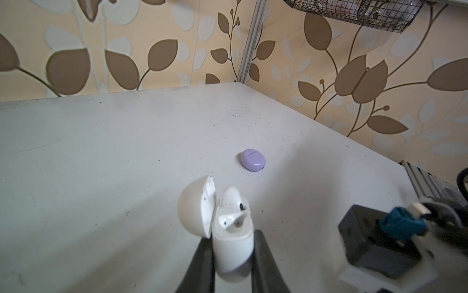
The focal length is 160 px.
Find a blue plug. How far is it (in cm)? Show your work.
Position in the image: (394, 223)
Opposite edges: (394, 238), (409, 213)
Span in pixels = sqrt((409 - 394)^2 + (238 - 213)^2) = 29 px
Physical span: about 2.0 cm
Depth = focal length * physical span / span in pixels = 160 * 2.0 / 29 = 11.0 cm
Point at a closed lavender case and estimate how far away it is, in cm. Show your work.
Position in the image: (253, 160)
Opposite edges: (243, 151), (262, 168)
Span in pixels = sqrt((262 - 243)^2 + (168 - 151)^2) = 25 px
Physical span: about 4.8 cm
Depth = focal length * physical span / span in pixels = 160 * 4.8 / 25 = 30.7 cm
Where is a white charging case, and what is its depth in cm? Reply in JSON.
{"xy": [232, 247], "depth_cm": 7.3}
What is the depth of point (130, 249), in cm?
16.8
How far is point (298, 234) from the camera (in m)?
0.23
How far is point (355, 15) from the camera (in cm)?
50.9
